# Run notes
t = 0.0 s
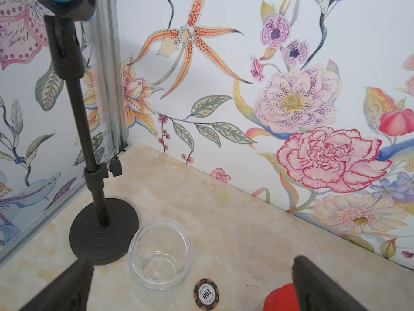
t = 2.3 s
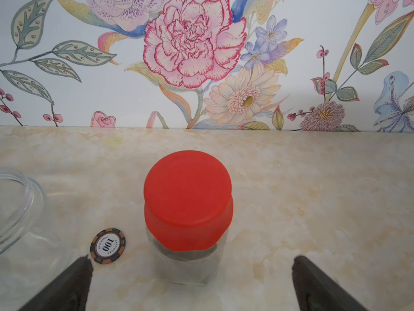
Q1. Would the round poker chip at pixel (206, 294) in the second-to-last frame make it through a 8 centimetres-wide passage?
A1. Yes

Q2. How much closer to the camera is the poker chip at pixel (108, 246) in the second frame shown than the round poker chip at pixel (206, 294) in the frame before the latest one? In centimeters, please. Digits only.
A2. 7.3

